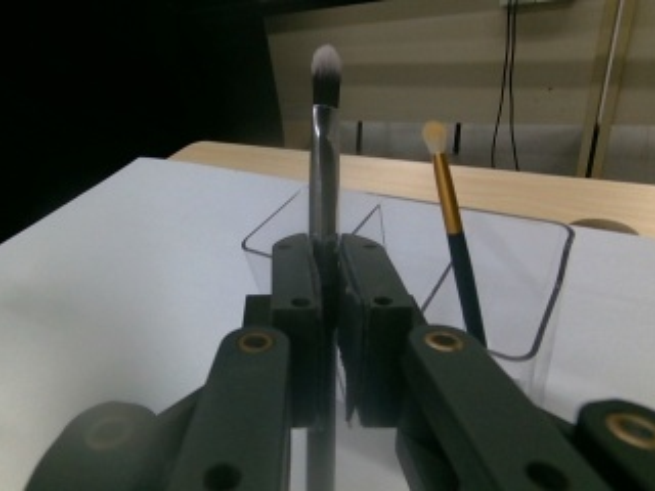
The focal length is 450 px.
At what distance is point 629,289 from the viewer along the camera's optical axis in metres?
0.28

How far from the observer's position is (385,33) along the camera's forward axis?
142.6 centimetres

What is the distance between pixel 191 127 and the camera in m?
1.55

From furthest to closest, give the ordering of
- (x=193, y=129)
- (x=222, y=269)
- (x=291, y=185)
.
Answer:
(x=193, y=129)
(x=291, y=185)
(x=222, y=269)

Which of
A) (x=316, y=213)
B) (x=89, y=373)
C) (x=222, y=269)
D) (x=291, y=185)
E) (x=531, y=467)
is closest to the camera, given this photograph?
(x=531, y=467)

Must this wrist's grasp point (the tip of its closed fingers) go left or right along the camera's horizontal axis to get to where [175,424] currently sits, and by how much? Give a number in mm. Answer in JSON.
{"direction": "left", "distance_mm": 19}

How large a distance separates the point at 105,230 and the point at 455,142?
5.356ft

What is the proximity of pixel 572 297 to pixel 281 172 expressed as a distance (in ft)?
1.12

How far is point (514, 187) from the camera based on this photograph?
0.42 metres

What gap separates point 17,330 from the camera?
0.34m

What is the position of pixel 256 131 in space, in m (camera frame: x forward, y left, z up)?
(1.452, 0.236, 0.375)

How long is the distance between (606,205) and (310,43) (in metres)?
1.41

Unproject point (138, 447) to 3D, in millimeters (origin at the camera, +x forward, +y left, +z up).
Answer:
(50, 22, -24)

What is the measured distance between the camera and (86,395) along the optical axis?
0.912 feet

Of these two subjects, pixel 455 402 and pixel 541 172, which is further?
pixel 541 172

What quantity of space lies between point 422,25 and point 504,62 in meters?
0.26

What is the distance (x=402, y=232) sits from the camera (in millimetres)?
226

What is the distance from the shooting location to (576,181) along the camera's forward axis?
1.349ft

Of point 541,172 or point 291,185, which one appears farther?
point 541,172

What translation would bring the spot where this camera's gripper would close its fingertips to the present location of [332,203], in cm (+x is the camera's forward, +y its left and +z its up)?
(-0.2, -0.3, 1.7)

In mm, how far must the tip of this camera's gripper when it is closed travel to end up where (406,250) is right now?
126

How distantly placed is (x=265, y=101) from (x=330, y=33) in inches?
15.08

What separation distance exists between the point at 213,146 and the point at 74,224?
0.24 meters

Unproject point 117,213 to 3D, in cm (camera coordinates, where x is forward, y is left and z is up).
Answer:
(47.7, 23.5, 3.6)

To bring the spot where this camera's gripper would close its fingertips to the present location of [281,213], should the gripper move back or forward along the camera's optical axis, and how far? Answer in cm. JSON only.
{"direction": "forward", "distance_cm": 11.2}

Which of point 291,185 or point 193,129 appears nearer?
point 291,185

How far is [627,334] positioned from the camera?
9.96 inches
